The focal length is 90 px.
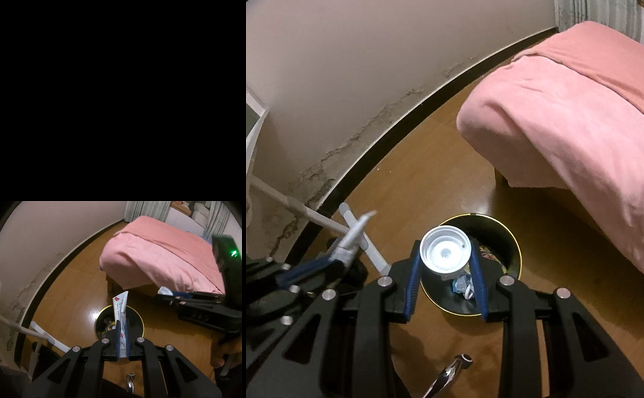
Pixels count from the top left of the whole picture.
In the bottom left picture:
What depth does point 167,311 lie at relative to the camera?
0.792 meters

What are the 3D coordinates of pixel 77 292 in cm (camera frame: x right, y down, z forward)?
(-38.5, -6.5, 74.5)

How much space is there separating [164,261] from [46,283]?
3.131ft

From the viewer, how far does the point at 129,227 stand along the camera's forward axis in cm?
63.8

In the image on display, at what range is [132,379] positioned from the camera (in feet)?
1.420

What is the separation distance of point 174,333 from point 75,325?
83.2 cm

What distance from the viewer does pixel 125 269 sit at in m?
0.399

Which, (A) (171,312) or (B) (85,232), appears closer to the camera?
(A) (171,312)

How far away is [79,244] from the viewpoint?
0.935m

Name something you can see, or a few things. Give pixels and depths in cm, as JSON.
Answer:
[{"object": "white tube", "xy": [120, 307], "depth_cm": 15.4}, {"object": "stand", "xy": [49, 338], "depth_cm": 46.8}, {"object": "bed", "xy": [158, 254], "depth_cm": 48.0}, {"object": "bin", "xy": [141, 320], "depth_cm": 45.2}]

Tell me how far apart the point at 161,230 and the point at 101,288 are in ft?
3.347

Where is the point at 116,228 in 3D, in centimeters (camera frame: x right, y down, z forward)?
(-10.6, -158.6, 164.5)

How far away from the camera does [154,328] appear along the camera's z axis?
0.696 metres

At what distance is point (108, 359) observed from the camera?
6.7 cm

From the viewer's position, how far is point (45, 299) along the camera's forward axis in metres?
0.647

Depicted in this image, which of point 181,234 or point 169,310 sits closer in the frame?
point 169,310

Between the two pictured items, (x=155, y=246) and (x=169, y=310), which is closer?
(x=155, y=246)

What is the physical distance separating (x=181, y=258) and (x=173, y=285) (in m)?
0.384
